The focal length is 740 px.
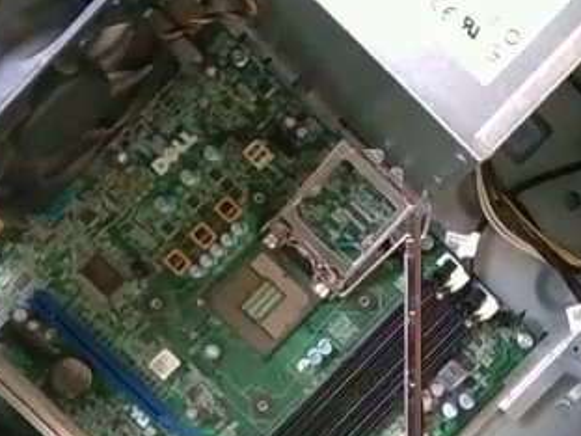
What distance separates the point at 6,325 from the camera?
382 mm

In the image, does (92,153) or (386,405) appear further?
(386,405)

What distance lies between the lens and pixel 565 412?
37.6cm

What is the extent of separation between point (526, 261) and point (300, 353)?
0.128 m

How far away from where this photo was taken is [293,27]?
30.2cm

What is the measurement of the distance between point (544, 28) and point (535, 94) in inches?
0.81

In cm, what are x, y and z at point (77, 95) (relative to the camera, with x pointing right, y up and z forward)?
(-7.7, 4.3, 28.4)

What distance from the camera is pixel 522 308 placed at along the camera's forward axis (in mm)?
379

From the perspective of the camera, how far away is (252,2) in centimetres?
32.2

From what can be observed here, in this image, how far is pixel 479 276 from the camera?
15.02 inches

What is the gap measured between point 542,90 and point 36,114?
0.565ft

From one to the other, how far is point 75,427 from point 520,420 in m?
0.234

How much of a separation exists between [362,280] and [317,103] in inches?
3.75

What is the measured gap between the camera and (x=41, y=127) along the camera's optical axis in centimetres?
28.1

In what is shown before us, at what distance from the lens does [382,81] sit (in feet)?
0.824

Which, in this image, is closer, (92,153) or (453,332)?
(92,153)

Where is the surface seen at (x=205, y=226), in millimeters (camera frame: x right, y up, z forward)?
(-41, -5, 376)

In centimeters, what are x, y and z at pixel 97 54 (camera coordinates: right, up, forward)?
(-6.6, 5.6, 27.3)

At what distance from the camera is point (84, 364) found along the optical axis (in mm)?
380
